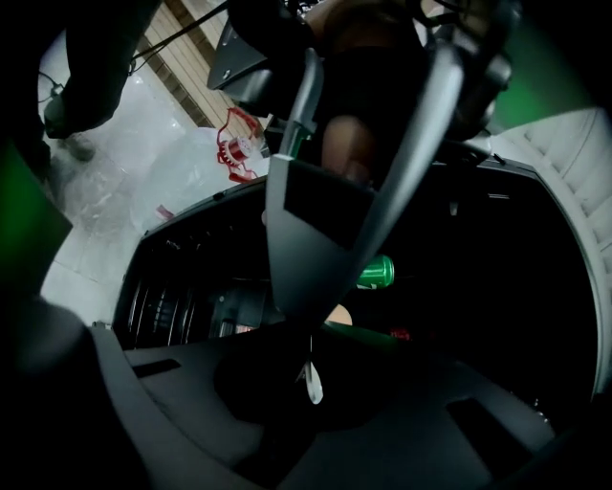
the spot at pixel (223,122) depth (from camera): 60.0 cm
